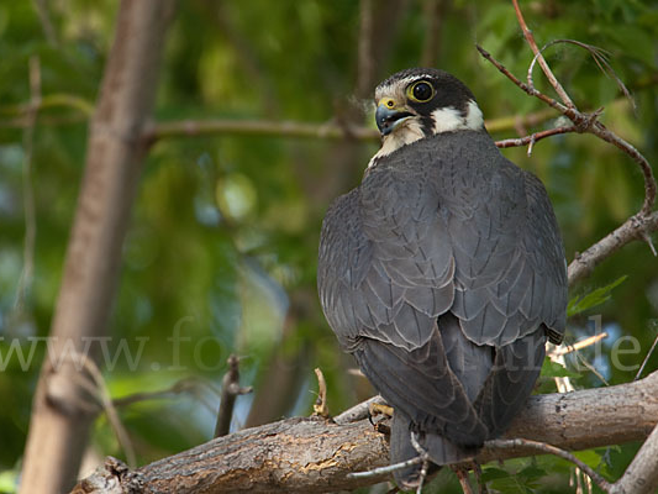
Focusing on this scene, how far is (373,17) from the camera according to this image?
41.5ft

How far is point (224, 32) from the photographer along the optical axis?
13628 mm

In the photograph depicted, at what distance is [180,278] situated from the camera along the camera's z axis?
480 inches

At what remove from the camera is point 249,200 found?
15.3 metres

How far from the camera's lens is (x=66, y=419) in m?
8.76

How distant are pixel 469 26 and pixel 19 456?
374 centimetres

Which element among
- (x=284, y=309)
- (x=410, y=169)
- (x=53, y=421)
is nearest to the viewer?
(x=410, y=169)

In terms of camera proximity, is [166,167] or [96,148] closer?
[96,148]

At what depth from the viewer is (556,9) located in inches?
339

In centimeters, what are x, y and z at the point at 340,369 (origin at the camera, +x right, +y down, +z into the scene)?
(7, 73, 1179)

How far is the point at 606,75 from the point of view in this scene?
7434 mm

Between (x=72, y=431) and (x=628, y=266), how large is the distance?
3011 mm

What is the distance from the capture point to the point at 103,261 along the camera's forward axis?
926cm

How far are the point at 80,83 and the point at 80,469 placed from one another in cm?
248

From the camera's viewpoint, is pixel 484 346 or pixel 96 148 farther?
pixel 96 148

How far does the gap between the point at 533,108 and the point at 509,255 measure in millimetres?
2467

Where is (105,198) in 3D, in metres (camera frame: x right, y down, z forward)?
(-1.06, -0.23, 9.34)

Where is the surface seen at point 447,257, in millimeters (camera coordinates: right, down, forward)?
(382, 34, 6363)

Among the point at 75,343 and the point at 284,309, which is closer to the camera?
the point at 75,343

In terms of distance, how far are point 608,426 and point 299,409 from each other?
8551mm

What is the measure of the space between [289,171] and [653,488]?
10.3 metres

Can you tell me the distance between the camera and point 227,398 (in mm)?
6759

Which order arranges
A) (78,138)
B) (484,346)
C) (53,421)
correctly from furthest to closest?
1. (78,138)
2. (53,421)
3. (484,346)
